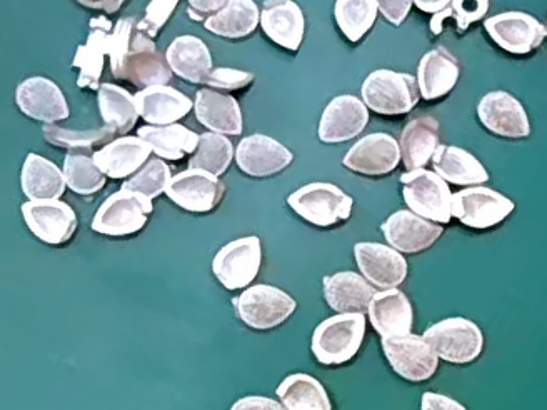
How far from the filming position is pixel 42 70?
0.250 meters

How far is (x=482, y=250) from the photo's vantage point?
24.5 cm

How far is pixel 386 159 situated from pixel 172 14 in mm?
63

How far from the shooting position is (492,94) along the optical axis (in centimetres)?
25.3

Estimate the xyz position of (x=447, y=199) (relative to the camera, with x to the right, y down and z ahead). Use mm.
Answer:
(41, -1, 245)

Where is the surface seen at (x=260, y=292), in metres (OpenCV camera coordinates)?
(-0.003, 0.020, 0.239)

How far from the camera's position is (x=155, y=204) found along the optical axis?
243 mm

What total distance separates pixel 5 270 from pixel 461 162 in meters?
0.111

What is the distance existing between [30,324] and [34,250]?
17mm

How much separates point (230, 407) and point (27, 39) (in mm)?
103

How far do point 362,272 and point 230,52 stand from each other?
0.063 m

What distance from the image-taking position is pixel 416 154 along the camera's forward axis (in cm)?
24.7

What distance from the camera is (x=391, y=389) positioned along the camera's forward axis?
23.6 cm

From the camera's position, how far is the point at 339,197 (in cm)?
24.5

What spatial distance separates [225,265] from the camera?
240 mm

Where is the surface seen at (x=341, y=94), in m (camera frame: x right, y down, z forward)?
(0.016, -0.027, 0.253)

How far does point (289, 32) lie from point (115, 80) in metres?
0.044

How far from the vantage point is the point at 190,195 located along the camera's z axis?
0.798ft
